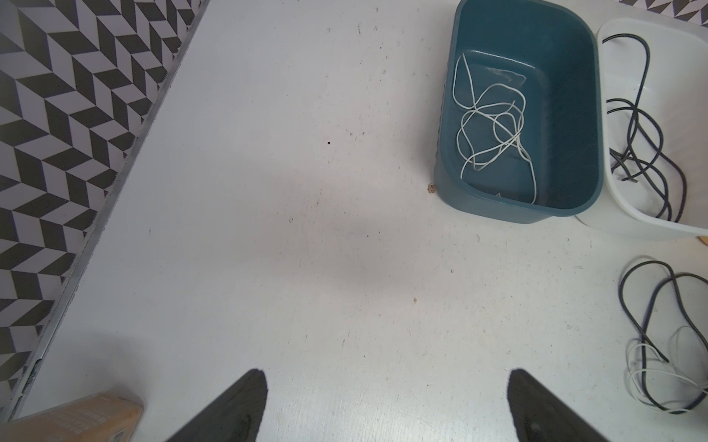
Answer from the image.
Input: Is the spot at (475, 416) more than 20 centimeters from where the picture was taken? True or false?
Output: true
